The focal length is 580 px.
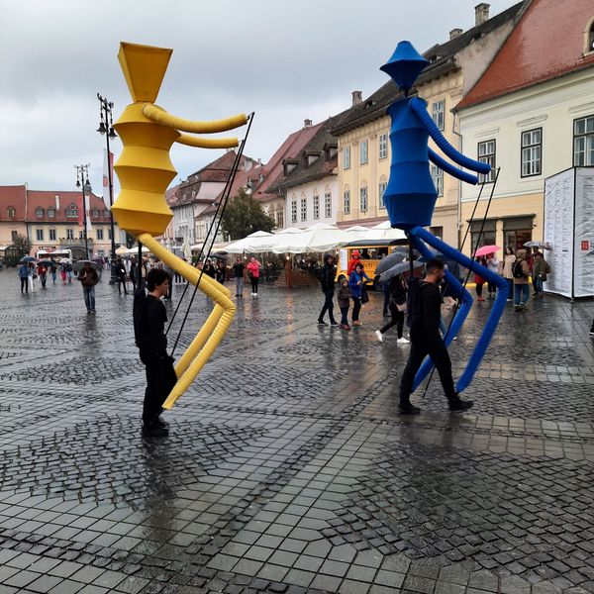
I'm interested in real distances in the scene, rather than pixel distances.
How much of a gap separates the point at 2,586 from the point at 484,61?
104 feet

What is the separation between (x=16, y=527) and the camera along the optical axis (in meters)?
3.92

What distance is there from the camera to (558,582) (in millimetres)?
3141

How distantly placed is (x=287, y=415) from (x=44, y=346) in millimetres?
6947

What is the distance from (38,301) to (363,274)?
47.9 feet

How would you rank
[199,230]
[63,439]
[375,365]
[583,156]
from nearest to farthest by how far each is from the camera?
[63,439]
[375,365]
[583,156]
[199,230]

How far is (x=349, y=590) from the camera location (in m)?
3.13

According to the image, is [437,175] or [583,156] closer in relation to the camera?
[583,156]

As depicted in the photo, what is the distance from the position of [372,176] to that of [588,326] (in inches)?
1052

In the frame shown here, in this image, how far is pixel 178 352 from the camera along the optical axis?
34.9 feet

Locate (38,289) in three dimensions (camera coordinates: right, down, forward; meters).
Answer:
(-14.42, -0.41, 32.19)

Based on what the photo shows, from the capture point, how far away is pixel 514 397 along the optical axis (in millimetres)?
6957

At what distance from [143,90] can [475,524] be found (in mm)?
4859

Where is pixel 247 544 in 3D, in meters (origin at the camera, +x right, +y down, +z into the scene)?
(-0.31, 1.55, 3.64)

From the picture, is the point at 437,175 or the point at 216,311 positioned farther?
the point at 437,175

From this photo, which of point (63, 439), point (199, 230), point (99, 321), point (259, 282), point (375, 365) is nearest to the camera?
point (63, 439)

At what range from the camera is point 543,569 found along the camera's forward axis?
128 inches

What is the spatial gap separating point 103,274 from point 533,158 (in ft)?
142

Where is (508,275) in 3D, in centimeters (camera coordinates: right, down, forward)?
(617, -62, 1688)

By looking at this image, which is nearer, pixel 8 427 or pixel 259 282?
pixel 8 427

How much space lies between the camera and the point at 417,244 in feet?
22.6

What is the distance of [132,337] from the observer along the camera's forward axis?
12.5 metres

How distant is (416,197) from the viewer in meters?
6.38
